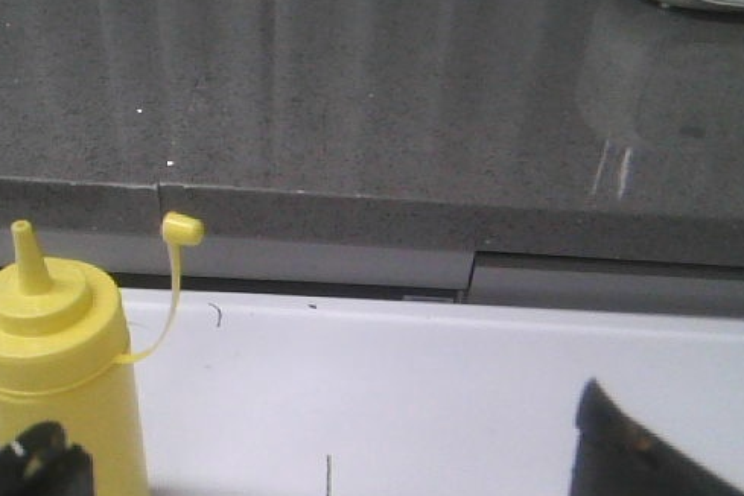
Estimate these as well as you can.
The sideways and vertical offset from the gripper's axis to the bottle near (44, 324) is 10.3 cm left and 4.7 cm down.
